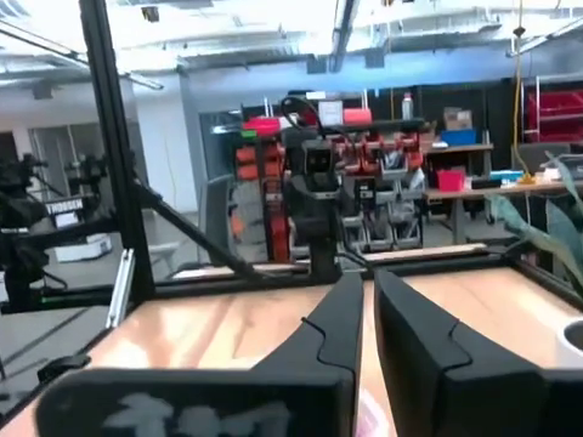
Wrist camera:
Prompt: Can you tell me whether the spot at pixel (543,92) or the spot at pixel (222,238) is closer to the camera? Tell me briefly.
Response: The spot at pixel (222,238) is nearer the lens.

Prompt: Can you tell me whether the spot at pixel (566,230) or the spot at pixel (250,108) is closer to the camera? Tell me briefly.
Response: The spot at pixel (566,230) is nearer the lens.

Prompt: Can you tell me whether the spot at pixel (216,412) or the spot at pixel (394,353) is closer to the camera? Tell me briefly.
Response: The spot at pixel (216,412) is nearer the lens.

